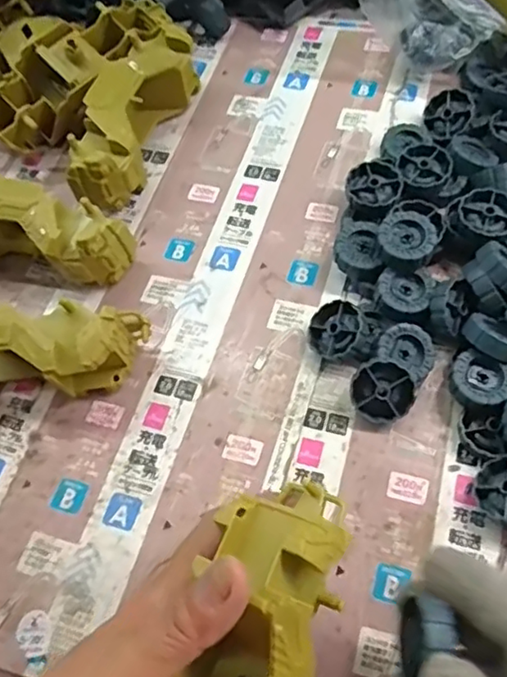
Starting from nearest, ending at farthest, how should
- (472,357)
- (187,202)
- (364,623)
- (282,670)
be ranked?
(282,670), (364,623), (472,357), (187,202)

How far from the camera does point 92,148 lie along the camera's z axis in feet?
1.48

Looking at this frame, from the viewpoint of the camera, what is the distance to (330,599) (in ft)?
0.85

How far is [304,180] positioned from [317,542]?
1.011 feet

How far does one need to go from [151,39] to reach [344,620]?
1.534 ft

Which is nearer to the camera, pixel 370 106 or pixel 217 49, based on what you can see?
pixel 370 106

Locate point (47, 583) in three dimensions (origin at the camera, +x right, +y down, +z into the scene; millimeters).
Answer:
(-119, 142, 352)

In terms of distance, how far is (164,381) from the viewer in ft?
1.32

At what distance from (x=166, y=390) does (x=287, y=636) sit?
7.91 inches

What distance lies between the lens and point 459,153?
43.8cm

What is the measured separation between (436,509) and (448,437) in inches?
1.79

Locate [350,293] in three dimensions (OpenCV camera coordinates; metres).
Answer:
(0.068, -0.031, 0.419)

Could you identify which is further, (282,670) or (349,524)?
(349,524)

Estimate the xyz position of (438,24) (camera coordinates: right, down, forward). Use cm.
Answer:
(14.5, -24.4, 47.3)

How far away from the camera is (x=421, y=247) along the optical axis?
38.5cm

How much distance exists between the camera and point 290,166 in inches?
18.92

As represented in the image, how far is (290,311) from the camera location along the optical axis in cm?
41.6

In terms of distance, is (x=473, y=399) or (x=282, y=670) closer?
(x=282, y=670)

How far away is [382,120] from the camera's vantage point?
0.49 metres

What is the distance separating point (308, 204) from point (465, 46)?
0.18m

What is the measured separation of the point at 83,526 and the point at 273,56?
1.398 ft

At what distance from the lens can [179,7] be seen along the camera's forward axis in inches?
21.73

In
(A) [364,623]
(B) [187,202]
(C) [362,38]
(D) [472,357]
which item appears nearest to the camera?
(A) [364,623]
